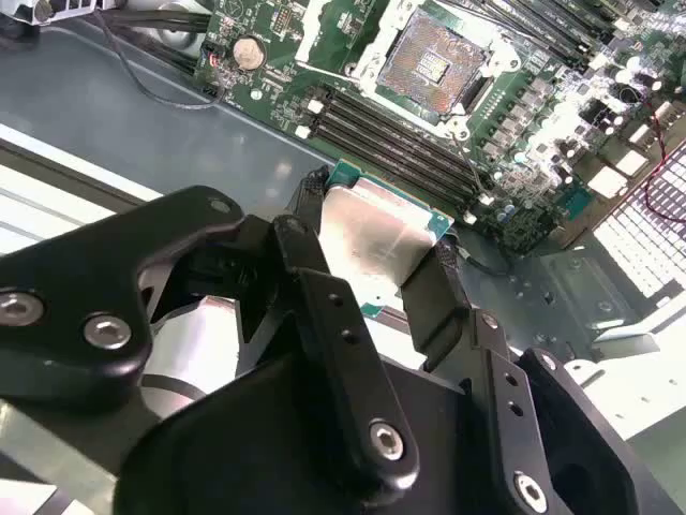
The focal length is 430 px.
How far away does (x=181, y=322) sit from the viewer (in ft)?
1.38

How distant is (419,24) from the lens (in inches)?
10.61

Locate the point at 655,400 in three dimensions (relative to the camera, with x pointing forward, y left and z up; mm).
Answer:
(522, -391, -181)

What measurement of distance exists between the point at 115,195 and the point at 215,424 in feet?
0.50

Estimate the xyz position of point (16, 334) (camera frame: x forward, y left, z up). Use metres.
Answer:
(0.057, 0.044, -0.011)

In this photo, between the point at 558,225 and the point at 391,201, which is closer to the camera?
the point at 391,201

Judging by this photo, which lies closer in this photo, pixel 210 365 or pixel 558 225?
pixel 558 225

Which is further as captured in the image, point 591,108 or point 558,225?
point 558,225

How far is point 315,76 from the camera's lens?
29.4 centimetres

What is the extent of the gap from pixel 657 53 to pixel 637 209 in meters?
0.10

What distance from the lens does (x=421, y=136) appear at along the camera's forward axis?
0.31 m

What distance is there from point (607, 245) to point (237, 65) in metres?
0.29

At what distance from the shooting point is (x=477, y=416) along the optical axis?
0.08 m

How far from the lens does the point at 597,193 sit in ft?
1.03

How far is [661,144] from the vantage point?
26.7 centimetres

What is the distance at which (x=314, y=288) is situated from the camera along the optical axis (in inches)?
3.47

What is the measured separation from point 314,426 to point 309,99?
0.27 metres

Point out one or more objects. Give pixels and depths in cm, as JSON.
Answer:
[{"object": "cpu", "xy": [377, 227], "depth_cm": 14.4}]
